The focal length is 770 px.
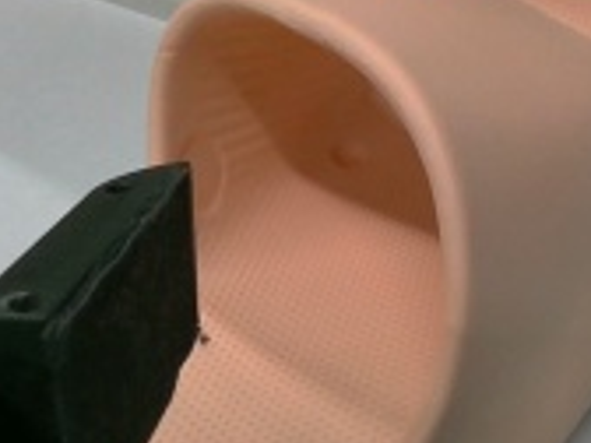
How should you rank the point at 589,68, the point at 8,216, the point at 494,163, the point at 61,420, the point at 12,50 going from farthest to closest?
1. the point at 12,50
2. the point at 8,216
3. the point at 589,68
4. the point at 494,163
5. the point at 61,420

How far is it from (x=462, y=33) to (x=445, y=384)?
0.209ft

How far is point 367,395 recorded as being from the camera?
0.169m

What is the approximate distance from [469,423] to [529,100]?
57mm

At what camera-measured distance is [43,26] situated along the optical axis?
1.131 feet

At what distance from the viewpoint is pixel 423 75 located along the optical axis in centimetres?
12.1

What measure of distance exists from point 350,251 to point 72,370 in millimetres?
126

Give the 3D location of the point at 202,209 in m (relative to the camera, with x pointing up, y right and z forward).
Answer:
(0.003, -0.021, 0.181)

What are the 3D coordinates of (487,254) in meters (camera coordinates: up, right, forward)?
(-0.005, 0.030, 0.117)

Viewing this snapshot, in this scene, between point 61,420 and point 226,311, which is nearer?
point 61,420

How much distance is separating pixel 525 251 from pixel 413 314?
0.061 meters

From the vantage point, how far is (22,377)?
0.226ft

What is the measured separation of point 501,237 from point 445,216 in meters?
0.011

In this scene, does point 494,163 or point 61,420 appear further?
point 494,163

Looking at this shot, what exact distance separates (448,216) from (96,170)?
0.551ft

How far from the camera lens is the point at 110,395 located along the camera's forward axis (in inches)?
3.08

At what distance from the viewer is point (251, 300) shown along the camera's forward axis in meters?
0.183

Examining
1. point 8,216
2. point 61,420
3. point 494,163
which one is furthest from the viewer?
point 8,216

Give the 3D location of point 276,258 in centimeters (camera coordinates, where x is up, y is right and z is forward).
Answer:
(-0.9, -0.4, 18.8)

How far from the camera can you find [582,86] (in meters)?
0.144

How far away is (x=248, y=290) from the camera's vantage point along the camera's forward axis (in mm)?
183

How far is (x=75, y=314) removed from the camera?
7.0 centimetres

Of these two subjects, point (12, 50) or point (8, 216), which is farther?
point (12, 50)
